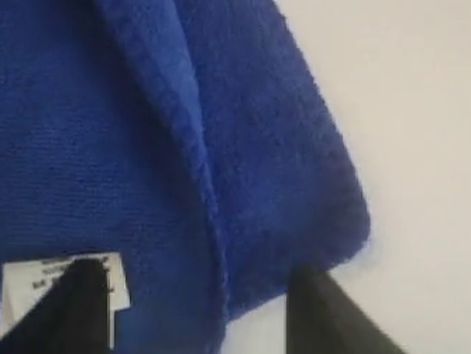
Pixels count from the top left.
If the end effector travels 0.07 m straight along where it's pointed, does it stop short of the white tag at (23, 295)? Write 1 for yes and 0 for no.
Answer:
0
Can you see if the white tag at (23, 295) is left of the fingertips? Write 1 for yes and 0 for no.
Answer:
1
